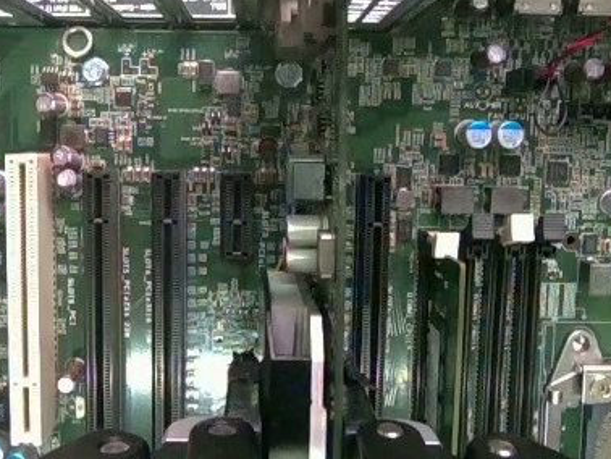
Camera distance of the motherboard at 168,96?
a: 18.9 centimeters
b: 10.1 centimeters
a
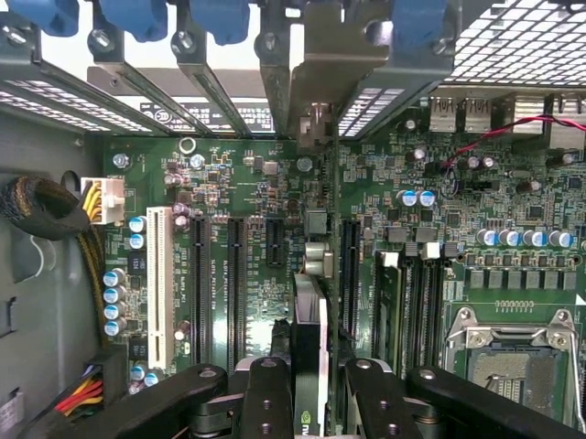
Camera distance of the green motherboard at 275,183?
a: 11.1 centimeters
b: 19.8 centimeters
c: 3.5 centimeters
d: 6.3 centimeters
b
